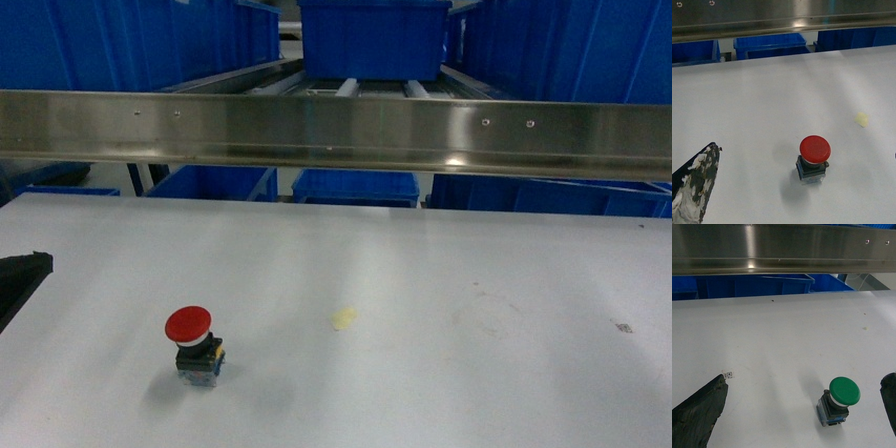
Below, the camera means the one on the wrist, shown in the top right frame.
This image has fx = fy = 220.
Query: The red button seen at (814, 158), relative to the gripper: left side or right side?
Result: right
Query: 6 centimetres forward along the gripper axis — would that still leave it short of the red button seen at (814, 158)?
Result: yep
